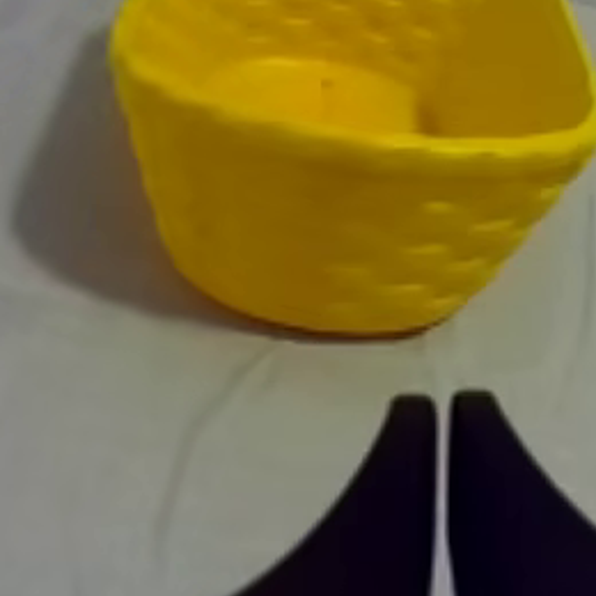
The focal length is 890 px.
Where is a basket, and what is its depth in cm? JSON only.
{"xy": [358, 90], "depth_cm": 50.3}
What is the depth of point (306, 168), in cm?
29.8
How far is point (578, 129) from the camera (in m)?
0.328
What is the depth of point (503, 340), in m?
0.409
